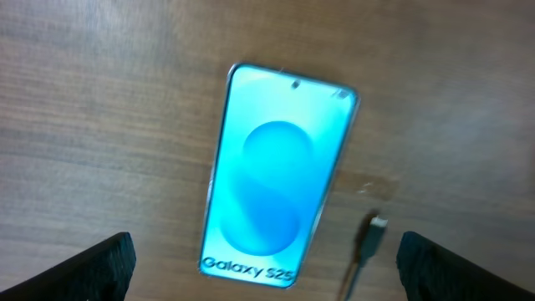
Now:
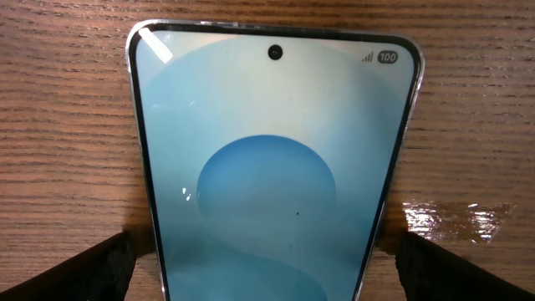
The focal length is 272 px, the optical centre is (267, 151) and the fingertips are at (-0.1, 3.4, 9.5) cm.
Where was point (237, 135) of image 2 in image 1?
[270, 121]
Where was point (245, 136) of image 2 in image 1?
[274, 122]
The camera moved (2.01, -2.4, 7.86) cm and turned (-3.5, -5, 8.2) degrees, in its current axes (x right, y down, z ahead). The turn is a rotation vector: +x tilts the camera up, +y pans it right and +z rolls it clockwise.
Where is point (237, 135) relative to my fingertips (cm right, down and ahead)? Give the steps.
Same point in image 1: (270, 121)
Lens distortion: small
Corrected for the turn = (270, 121) rotated by (3.5, 5, -8.2) degrees = (288, 102)
Parallax in x = 288 - 237 = 51 px
Pixels from centre = 288 - 267 = 21 px
Depth = (focal length · move right - pixels from centre · move ahead) / parallax = (272 · 2.01 - 21 · 7.86) / 51 = (546.72 - 165.06) / 51 = 381.66 / 51 = 7.5 cm
Right of the camera = (x - centre x) · depth / focal length = (237 - 267) · 7.5 / 272 = -0.8 cm
Down from the camera = (y - centre y) · depth / focal length = (135 - 151) · 7.5 / 272 = -0.4 cm
From the fingertips = (right, down, depth) - fingertips = (-0.8, -0.4, 7.5) - (-0.1, 3.4, 9.5) = (-0.7, -3.8, -2.0) cm
Between the fingers? no
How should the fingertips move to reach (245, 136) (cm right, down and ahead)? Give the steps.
Same point in image 1: (274, 122)
Lens distortion: small
Corrected for the turn = (274, 122) rotated by (3.5, 5, -8.2) degrees = (292, 102)
Parallax in x = 292 - 245 = 47 px
Pixels from centre = 292 - 267 = 25 px
Depth = (focal length · move right - pixels from centre · move ahead) / parallax = (272 · 2.01 - 25 · 7.86) / 47 = (546.72 - 196.5) / 47 = 350.22 / 47 = 7.5 cm
Right of the camera = (x - centre x) · depth / focal length = (245 - 267) · 7.5 / 272 = -0.6 cm
Down from the camera = (y - centre y) · depth / focal length = (136 - 151) · 7.5 / 272 = -0.4 cm
From the fingertips = (right, down, depth) - fingertips = (-0.6, -0.4, 7.5) - (-0.1, 3.4, 9.5) = (-0.5, -3.8, -2.0) cm
Between the fingers? no
